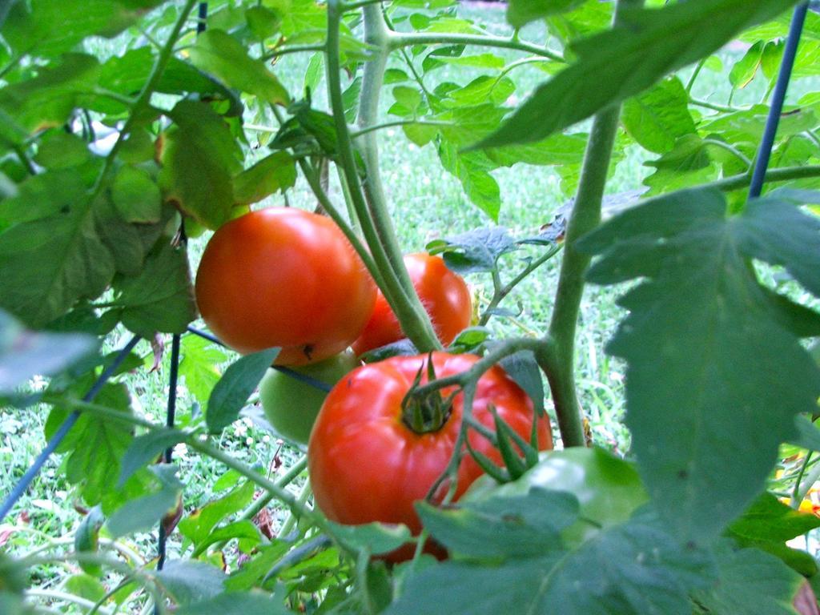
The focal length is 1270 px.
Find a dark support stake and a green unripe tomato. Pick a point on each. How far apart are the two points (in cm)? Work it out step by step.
Dark support stake: pixel (170, 424), depth ≈ 51.7 cm
Green unripe tomato: pixel (300, 395), depth ≈ 58.8 cm
Gap across the image ≈ 4.7 cm
Depth gap = 58.8 - 51.7 = 7.1 cm
Distance = √(gap across the image² + depth gap²) = √(4.7² + 7.1²) = 8.5 cm
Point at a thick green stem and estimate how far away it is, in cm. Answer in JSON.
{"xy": [576, 275], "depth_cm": 49.9}
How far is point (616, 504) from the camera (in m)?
0.42
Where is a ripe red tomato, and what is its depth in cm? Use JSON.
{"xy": [396, 452], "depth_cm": 46.5}
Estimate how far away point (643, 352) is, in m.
0.36
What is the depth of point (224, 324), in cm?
52.8
